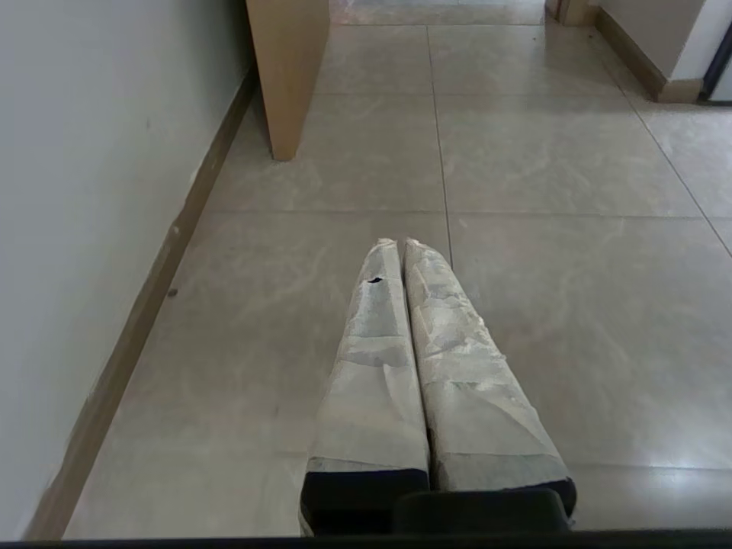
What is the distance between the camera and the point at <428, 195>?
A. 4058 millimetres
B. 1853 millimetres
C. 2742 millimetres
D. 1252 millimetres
D. 1252 millimetres

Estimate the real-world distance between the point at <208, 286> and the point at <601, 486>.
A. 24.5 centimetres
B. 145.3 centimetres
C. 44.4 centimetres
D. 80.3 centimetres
D. 80.3 centimetres

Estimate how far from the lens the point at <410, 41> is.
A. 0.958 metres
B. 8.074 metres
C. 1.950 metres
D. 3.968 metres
C. 1.950 metres

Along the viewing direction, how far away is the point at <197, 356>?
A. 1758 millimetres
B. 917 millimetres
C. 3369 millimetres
B. 917 millimetres

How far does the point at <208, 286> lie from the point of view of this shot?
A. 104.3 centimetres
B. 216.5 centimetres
A. 104.3 centimetres

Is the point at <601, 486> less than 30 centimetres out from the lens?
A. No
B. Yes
A. No

